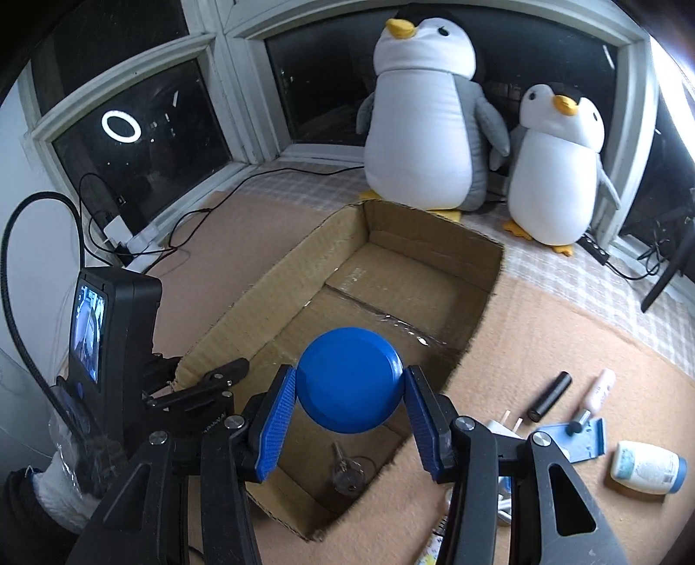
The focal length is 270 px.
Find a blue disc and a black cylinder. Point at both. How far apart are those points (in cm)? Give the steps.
Blue disc: at (348, 371), depth: about 11.9 cm
Black cylinder: at (551, 395), depth: about 16.5 cm
Difference in the image plane: about 17.3 cm
Depth difference = 16.5 - 11.9 = 4.6 cm
Straight-line distance = sqrt(difference in the image plane^2 + depth difference^2) = sqrt(17.3^2 + 4.6^2) = 17.9 cm
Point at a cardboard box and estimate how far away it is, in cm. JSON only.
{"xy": [396, 271], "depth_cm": 27.8}
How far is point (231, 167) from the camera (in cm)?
55.0
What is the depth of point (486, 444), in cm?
6.3
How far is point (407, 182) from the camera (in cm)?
30.6
